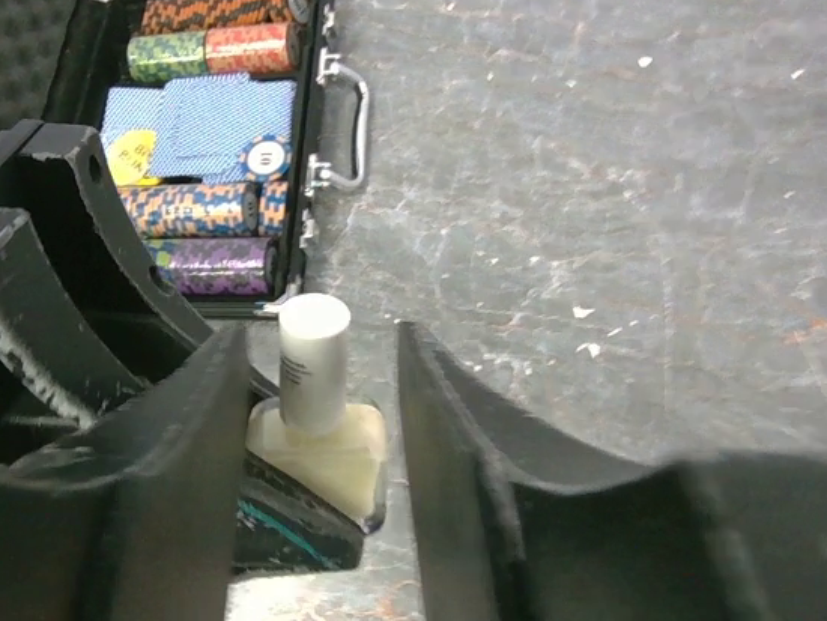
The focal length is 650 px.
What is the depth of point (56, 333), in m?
0.12
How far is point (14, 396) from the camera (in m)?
0.12
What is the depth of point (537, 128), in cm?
47.3
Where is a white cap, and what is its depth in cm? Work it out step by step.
Pixel: (313, 319)
Edges: (281, 364), (346, 364)
Span in pixels = 346 − 281 = 65 px
Physical span ≈ 1.4 cm
Depth = focal length × physical span ÷ span in pixels = 650 × 1.4 ÷ 65 = 14.0 cm
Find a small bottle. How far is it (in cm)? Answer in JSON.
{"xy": [318, 436], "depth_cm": 15.3}
